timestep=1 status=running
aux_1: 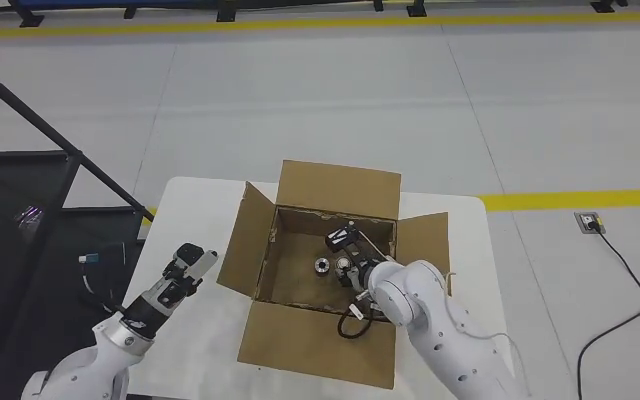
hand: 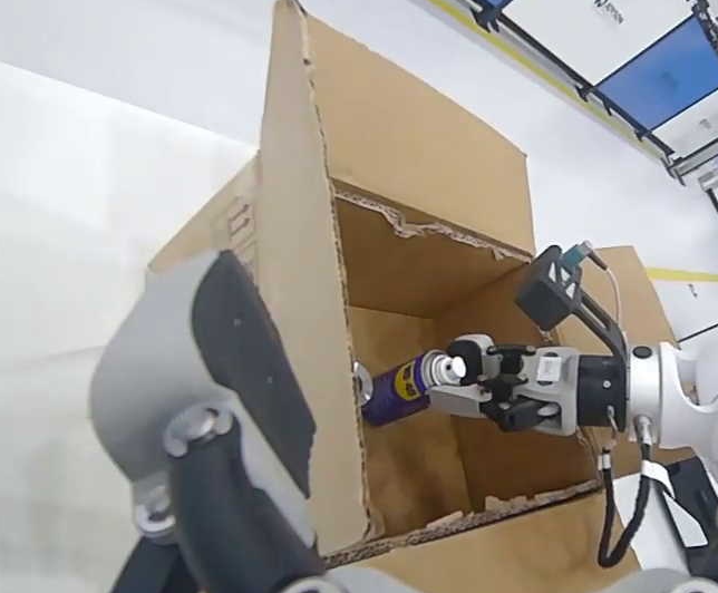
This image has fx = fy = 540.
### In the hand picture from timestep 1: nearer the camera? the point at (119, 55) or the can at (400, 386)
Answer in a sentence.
The closer one is the can at (400, 386).

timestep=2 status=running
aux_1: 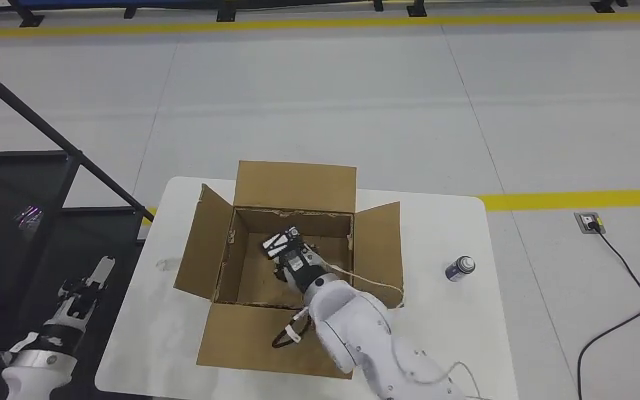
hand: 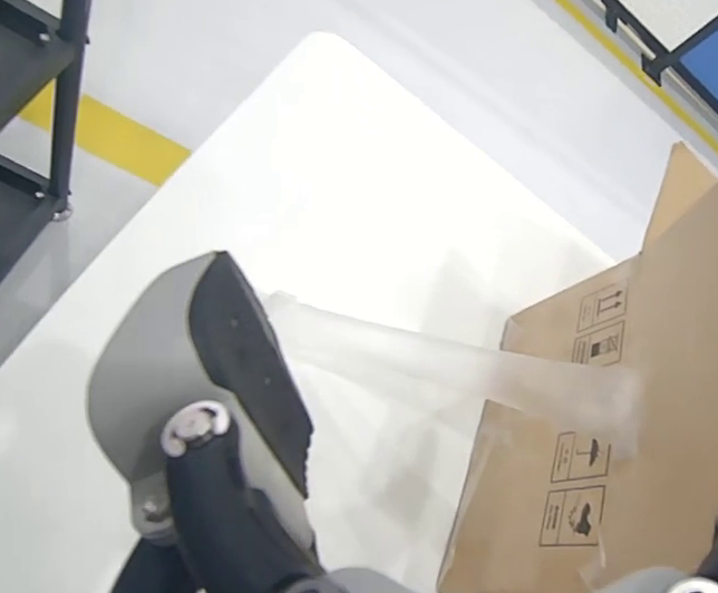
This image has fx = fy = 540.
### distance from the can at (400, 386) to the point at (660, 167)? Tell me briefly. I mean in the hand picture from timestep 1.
Straight line: 5.373 m.

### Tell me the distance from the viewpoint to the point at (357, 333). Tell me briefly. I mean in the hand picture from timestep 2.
Somewhere near 0.421 m.

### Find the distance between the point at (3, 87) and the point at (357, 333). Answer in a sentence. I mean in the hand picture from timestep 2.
My estimate is 0.449 m.

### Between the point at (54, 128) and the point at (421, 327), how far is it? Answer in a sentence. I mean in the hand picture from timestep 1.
My estimate is 0.371 m.

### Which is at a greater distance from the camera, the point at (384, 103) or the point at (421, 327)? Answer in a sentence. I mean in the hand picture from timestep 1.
The point at (421, 327) is more distant.

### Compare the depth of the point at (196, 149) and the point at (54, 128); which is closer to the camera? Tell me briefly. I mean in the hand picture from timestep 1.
The point at (54, 128).

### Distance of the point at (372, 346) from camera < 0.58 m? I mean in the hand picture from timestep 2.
yes

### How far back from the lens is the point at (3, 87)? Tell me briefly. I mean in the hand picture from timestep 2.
Roughly 0.594 m from the viewpoint.

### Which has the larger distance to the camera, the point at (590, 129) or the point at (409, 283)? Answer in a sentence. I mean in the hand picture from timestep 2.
The point at (590, 129) is deeper.

